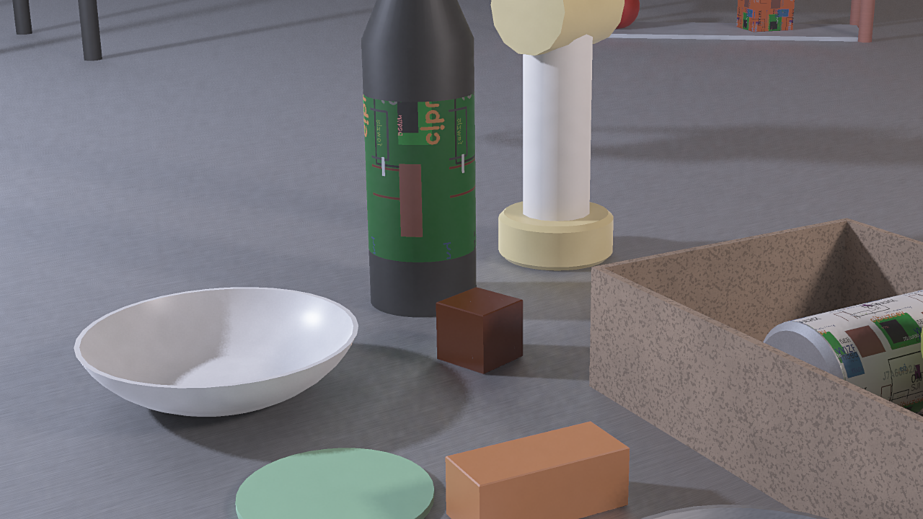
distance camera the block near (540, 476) Around 59.8 cm
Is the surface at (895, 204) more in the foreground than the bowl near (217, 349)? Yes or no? No
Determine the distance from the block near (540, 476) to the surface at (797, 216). Around 59.1 cm
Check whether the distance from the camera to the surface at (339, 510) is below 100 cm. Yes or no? Yes
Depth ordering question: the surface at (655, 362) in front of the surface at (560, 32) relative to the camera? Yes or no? Yes
